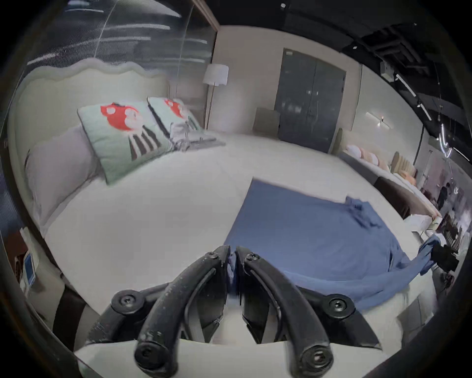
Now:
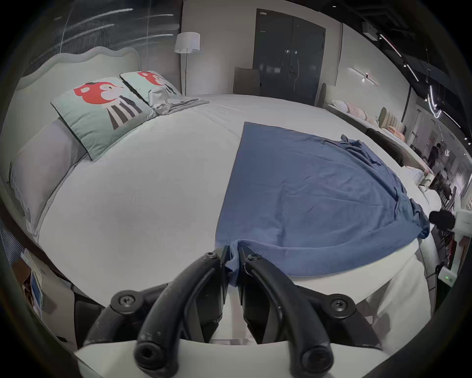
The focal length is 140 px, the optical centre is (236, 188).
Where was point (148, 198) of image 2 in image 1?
[152, 245]
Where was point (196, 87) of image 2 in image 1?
[219, 122]
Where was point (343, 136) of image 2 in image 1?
[348, 197]
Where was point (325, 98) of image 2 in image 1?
[340, 143]
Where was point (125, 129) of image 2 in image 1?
[143, 160]
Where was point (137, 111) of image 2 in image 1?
[156, 145]
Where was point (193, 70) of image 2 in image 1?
[218, 103]
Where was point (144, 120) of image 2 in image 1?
[163, 153]
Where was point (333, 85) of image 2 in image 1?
[350, 130]
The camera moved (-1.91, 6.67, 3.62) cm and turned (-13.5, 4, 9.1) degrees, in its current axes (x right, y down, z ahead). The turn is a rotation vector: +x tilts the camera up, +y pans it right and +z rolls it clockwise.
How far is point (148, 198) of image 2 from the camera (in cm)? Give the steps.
Same point in image 1: (152, 245)
Lens distortion: too large to triangulate
Depth ≈ 20.6 cm
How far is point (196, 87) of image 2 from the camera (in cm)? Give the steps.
Same point in image 1: (219, 122)
Lens distortion: too large to triangulate
Depth ≈ 213.6 cm
